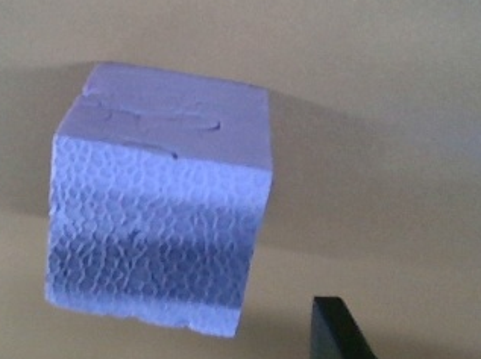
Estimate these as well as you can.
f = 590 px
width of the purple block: 6cm
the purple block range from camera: 16cm
